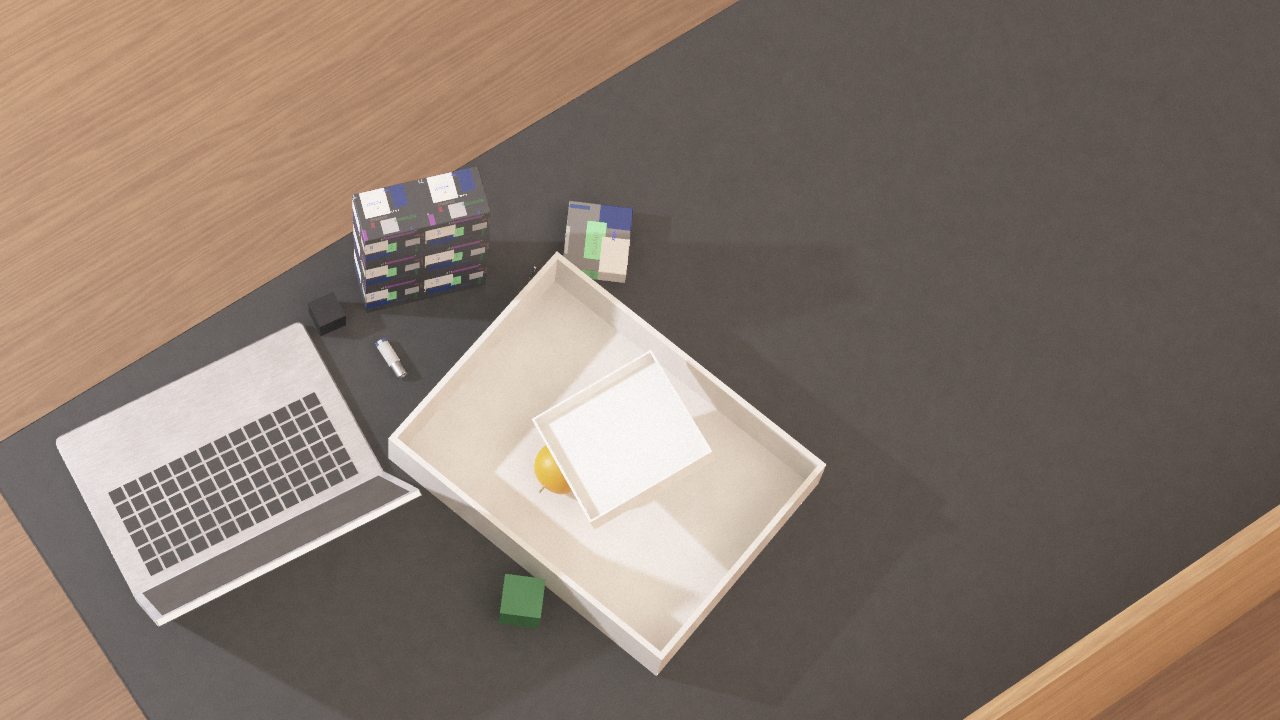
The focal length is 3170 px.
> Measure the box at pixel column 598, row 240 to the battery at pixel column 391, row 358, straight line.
1 ft.
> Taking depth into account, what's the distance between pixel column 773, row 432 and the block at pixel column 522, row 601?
1 ft.
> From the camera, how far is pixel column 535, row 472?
12 ft.
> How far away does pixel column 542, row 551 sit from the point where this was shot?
12 ft.
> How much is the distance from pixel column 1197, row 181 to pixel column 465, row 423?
3 ft.
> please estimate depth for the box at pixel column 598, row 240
12 ft.
